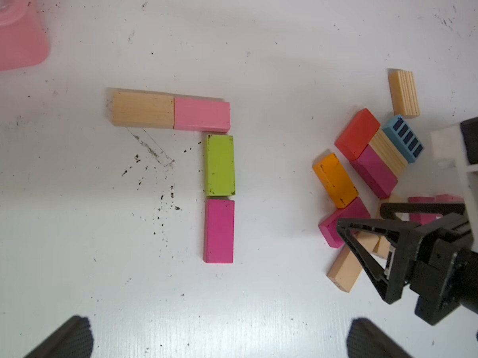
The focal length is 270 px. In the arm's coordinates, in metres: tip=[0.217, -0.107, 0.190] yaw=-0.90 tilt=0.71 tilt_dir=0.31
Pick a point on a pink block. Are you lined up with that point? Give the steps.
Pink block: pixel (220, 208)
Where the gripper would land if it went straight down: (168, 269)
Gap right in the picture ~ 0.048 m
Gap up in the picture ~ 0.056 m
Picture right, in the arm's axes = (cos(yaw), sin(yaw)) = (cos(-0.90), sin(-0.90)) = (0.622, -0.783)
Picture up, in the arm's axes = (-sin(yaw), cos(yaw)) = (0.783, 0.622)
Move = gap right * picture right + gap up * picture up = 0.048 * (0.622, -0.783) + 0.056 * (0.783, 0.622) = (0.074, -0.003) m
Target = tip + move = (0.217, -0.107) + (0.074, -0.003) = (0.291, -0.110) m
Distance to move = sqrt(0.074**2 + (-0.003)**2) = 0.074 m
Lined up (within 0.02 m)? 0.074 >= 0.02, so no
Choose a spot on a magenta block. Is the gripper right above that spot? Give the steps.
Magenta block: pixel (355, 209)
Where the gripper would land if it went straight down: (168, 269)
Gap right in the picture ~ 0.213 m
Gap up in the picture ~ 0.058 m
Picture right, in the arm's axes = (cos(yaw), sin(yaw)) = (cos(-0.90), sin(-0.90)) = (0.622, -0.783)
Picture up, in the arm's axes = (-sin(yaw), cos(yaw)) = (0.783, 0.622)
Move = gap right * picture right + gap up * picture up = 0.213 * (0.622, -0.783) + 0.058 * (0.783, 0.622) = (0.178, -0.131) m
Target = tip + move = (0.217, -0.107) + (0.178, -0.131) = (0.395, -0.238) m
Distance to move = sqrt(0.178**2 + (-0.131)**2) = 0.221 m
Lined up (within 0.02 m)? 0.221 >= 0.02, so no
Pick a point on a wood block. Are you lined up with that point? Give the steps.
Wood block: pixel (139, 109)
Where the gripper would land if it went straight down: (168, 269)
Gap right in the picture ~ -0.035 m
Gap up in the picture ~ 0.145 m
Picture right, in the arm's axes = (cos(yaw), sin(yaw)) = (cos(-0.90), sin(-0.90)) = (0.622, -0.783)
Picture up, in the arm's axes = (-sin(yaw), cos(yaw)) = (0.783, 0.622)
Move = gap right * picture right + gap up * picture up = -0.035 * (0.622, -0.783) + 0.145 * (0.783, 0.622) = (0.092, 0.118) m
Target = tip + move = (0.217, -0.107) + (0.092, 0.118) = (0.309, 0.011) m
Distance to move = sqrt(0.092**2 + 0.118**2) = 0.150 m
Lined up (within 0.02 m)? 0.150 >= 0.02, so no
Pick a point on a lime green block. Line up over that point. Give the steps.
Lime green block: pixel (220, 165)
Where the gripper would land if it went straight down: (168, 269)
Gap right in the picture ~ 0.048 m
Gap up in the picture ~ 0.097 m
Picture right, in the arm's axes = (cos(yaw), sin(yaw)) = (cos(-0.90), sin(-0.90)) = (0.622, -0.783)
Picture up, in the arm's axes = (-sin(yaw), cos(yaw)) = (0.783, 0.622)
Move = gap right * picture right + gap up * picture up = 0.048 * (0.622, -0.783) + 0.097 * (0.783, 0.622) = (0.106, 0.023) m
Target = tip + move = (0.217, -0.107) + (0.106, 0.023) = (0.323, -0.084) m
Distance to move = sqrt(0.106**2 + 0.023**2) = 0.108 m
Already lined up (within 0.02 m)? 0.108 >= 0.02, so no
